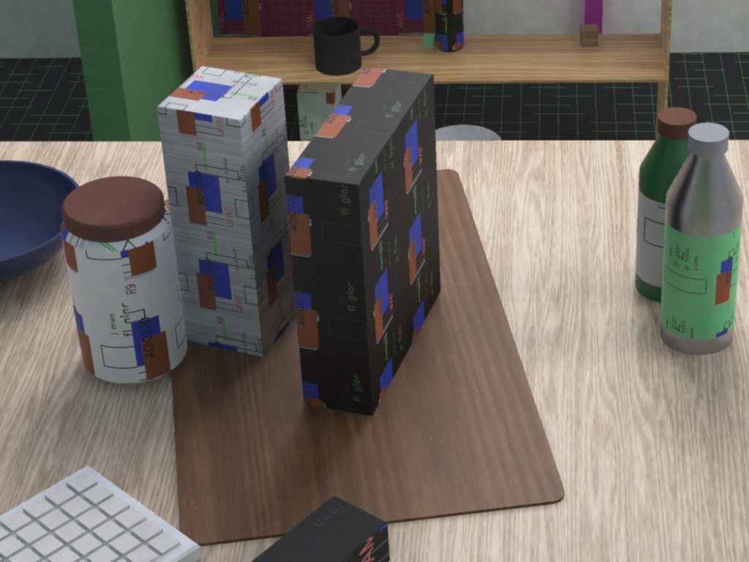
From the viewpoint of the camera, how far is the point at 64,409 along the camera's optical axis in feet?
4.606

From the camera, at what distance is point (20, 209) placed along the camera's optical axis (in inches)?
64.53

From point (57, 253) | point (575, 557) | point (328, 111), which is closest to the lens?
point (575, 557)

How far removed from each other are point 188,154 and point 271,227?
94 millimetres

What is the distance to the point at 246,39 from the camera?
136.15 inches

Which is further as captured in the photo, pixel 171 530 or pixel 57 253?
pixel 57 253

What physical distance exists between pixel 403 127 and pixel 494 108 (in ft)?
7.769

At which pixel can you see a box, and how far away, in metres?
(365,238), 1.294 metres

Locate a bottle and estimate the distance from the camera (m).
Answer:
(701, 247), 1.369 m

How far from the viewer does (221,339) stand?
145.2 centimetres

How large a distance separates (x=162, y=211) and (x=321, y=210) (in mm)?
150

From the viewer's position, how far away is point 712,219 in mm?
1355

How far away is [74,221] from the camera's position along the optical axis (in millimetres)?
1351

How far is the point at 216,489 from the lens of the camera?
1309mm

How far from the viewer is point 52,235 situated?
160.4cm

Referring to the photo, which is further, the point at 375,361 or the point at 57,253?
the point at 57,253

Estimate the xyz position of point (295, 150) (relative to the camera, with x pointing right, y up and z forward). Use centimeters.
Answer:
(-7.6, 12.5, 173.3)

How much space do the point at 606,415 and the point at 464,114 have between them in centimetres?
235.1

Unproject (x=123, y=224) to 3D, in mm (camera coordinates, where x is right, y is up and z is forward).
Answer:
(-187, 42, 1343)
